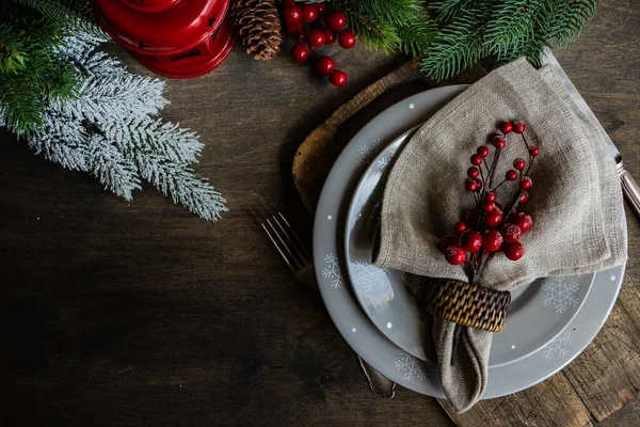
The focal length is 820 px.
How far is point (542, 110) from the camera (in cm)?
68.0
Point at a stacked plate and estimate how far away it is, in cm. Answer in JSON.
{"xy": [390, 293], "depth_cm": 70.4}
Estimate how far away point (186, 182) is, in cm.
74.0
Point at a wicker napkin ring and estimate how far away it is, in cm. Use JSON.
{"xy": [467, 304], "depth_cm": 65.8}
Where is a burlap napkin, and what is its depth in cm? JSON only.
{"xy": [552, 203], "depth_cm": 66.1}
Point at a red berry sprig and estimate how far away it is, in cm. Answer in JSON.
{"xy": [488, 210], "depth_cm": 64.8}
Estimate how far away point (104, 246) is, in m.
0.763
